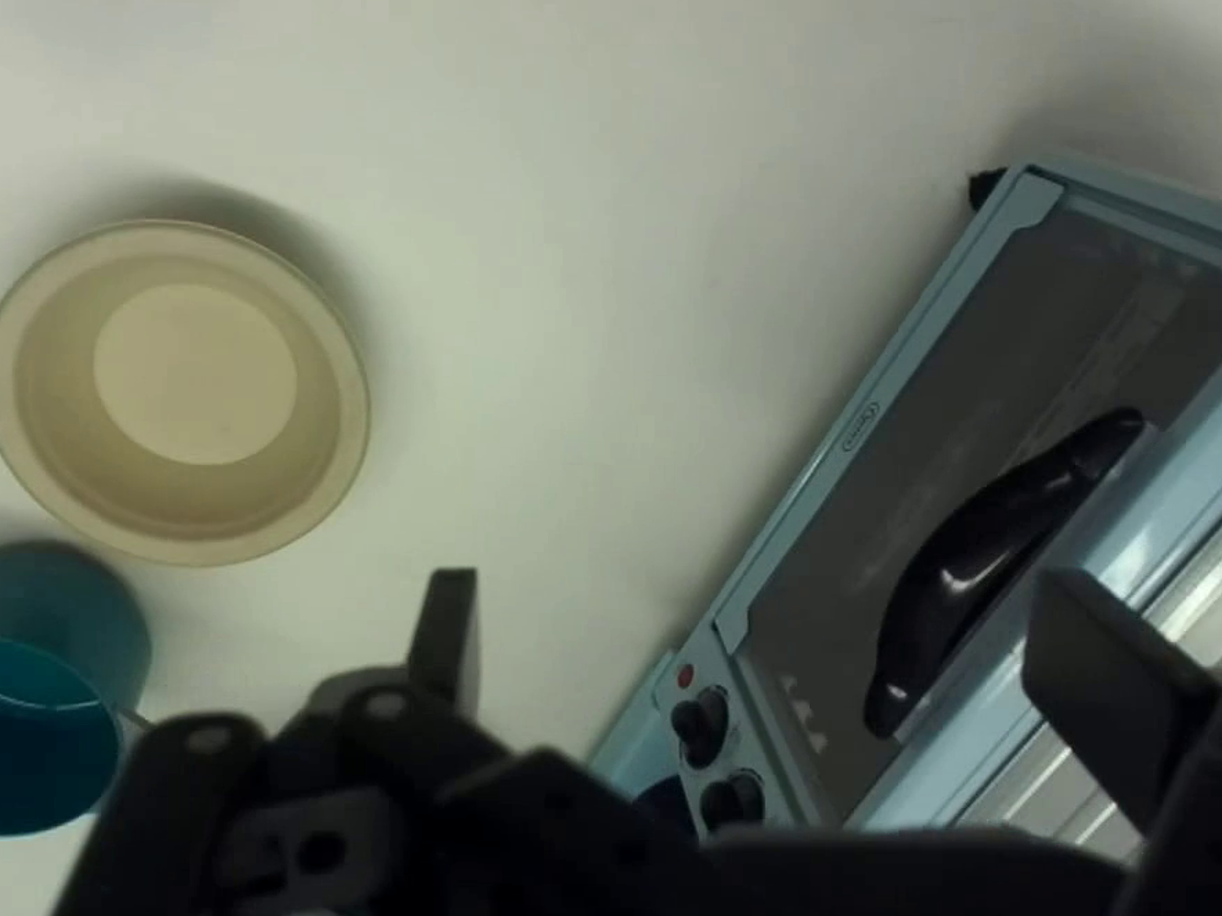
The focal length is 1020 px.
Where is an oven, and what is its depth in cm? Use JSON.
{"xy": [833, 443], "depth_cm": 47.4}
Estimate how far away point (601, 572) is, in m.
0.537
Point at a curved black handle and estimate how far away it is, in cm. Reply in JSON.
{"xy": [972, 566], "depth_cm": 32.7}
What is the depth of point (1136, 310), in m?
0.447
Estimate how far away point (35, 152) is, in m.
0.413
